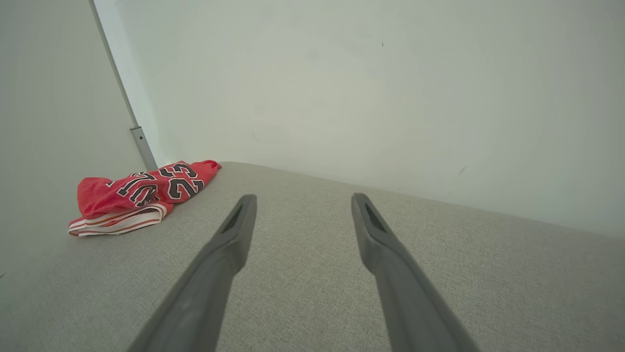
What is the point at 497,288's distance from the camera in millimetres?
220

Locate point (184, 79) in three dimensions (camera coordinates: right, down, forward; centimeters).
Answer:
(-42.3, -32.2, 79.7)

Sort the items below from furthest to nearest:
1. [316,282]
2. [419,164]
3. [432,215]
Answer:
1. [419,164]
2. [432,215]
3. [316,282]

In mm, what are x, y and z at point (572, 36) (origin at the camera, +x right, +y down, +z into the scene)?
(377, -201, 319)

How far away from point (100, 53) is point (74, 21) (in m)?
0.11

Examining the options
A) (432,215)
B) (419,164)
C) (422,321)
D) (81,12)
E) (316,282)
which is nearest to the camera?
(422,321)

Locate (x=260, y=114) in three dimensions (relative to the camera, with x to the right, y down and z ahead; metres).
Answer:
(-0.141, -0.175, 0.685)

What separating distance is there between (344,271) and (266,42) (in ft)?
1.84

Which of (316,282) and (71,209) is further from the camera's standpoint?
(71,209)

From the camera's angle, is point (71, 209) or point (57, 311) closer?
point (57, 311)

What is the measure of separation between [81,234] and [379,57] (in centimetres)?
59.5

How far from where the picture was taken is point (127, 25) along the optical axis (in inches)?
33.56

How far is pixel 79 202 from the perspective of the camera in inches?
13.44

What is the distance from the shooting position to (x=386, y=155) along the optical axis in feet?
1.76

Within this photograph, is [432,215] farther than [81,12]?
No

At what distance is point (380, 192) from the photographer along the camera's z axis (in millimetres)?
414

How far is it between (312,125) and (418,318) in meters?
0.57

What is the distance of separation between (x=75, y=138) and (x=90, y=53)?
30.2cm

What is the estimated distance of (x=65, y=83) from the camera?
30.24 inches

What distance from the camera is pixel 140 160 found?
1.01 metres

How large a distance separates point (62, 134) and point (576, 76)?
52.10 inches

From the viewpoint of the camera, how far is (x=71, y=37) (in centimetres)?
75.3

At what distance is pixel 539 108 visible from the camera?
1.214ft
